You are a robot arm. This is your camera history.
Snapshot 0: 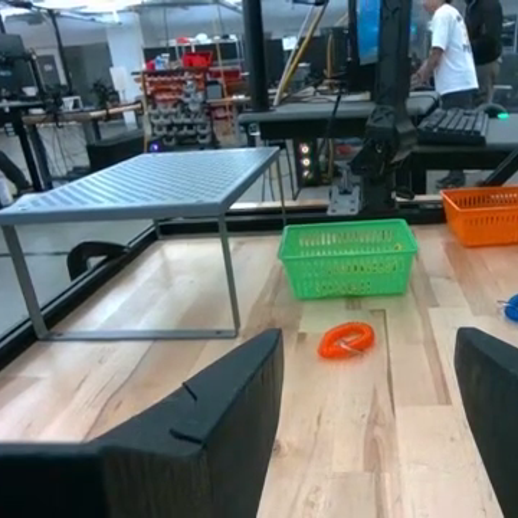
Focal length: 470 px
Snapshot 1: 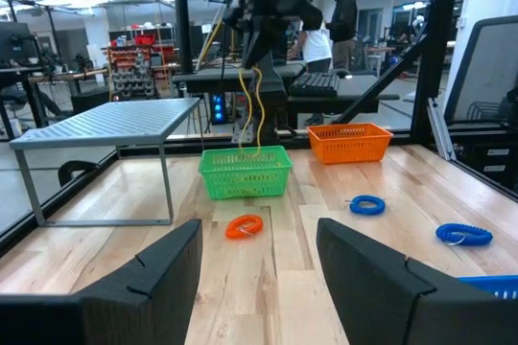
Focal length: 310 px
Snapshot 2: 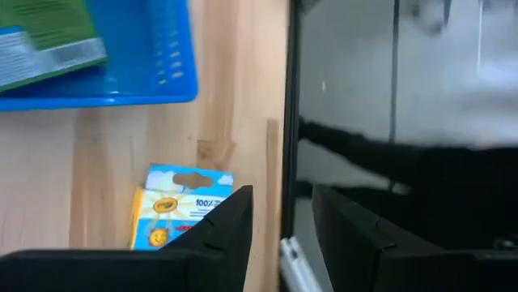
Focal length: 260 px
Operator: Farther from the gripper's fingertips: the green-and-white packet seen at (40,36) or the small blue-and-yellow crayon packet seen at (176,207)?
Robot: The green-and-white packet
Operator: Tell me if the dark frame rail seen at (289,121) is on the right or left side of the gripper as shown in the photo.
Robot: Right
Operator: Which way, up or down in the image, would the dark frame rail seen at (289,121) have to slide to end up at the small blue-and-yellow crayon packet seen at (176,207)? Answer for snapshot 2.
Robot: Down
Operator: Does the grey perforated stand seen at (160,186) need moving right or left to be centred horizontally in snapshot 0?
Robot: Right
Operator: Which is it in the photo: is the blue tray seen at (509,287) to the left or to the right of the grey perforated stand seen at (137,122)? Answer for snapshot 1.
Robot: Right
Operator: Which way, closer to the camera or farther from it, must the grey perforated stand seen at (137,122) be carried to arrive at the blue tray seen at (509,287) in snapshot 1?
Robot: Closer
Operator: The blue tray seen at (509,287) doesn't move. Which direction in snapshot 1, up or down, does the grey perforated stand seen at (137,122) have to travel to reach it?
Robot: Down
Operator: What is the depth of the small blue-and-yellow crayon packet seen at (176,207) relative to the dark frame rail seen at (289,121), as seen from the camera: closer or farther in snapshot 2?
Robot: Closer
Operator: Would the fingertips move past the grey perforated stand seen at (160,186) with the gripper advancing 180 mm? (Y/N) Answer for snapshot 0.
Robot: N
